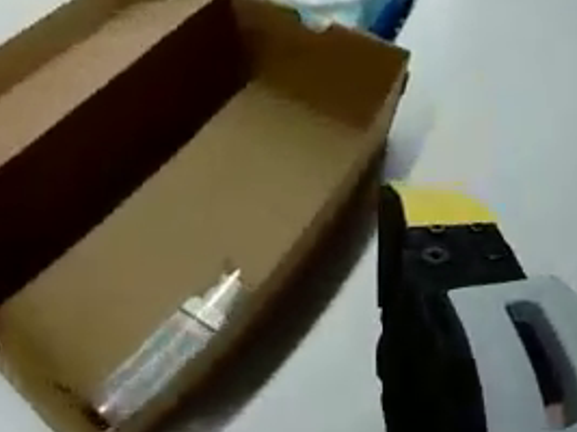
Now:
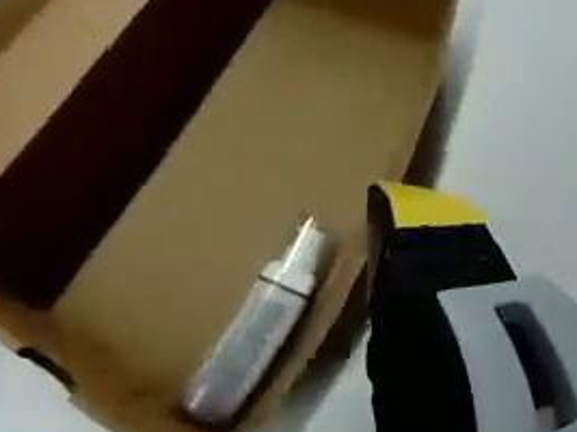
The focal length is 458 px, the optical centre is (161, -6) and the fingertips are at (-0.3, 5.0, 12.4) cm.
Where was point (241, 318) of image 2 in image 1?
[156, 339]
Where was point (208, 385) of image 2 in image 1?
[120, 390]
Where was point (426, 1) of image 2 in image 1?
[367, 96]
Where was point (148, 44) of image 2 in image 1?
[121, 104]
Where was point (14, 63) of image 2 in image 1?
[14, 102]
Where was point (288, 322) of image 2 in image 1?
[194, 350]
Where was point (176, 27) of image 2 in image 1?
[150, 92]
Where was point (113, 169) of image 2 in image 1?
[76, 200]
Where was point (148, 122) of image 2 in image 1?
[113, 168]
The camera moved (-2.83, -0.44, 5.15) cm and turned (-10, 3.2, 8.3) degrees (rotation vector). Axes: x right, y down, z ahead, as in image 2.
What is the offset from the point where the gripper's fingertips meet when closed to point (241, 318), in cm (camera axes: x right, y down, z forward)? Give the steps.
Match in image 1: (156, 339)
Lens distortion: too large to triangulate
Estimated depth ≈ 17.5 cm
Right of the camera ≈ 3.8 cm
Down from the camera ≈ 15.4 cm
Offset = (right, down, depth) - fingertips = (3.8, 15.4, 17.5) - (-0.3, 5.0, 12.4) = (4.1, 10.4, 5.1) cm
Is that point where the fingertips would close? no
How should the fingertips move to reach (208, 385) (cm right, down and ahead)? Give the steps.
Match in image 1: (120, 390)
Lens distortion: significant, but it mostly cancels in the depth
With the camera's turn undone = (120, 390) rotated by (10, -3.2, -8.3) degrees = (146, 272)
Shift in y = 272 - 385 = -113 px
Pixels from centre = 272 - (-6) = 278 px
Depth = (focal length * move down - pixels from centre * move ahead) / shift = (458 * (-0.44) - 278 * 5.15) / (-113) = (-201.52 - 1431.7) / (-113) = -1633.22 / (-113) = 14.5 cm
Right of the camera ≈ 2.1 cm
Down from the camera ≈ 17.2 cm
Offset = (right, down, depth) - fingertips = (2.1, 17.2, 14.5) - (-0.3, 5.0, 12.4) = (2.4, 12.2, 2.1) cm
Is that point where the fingertips would close? no
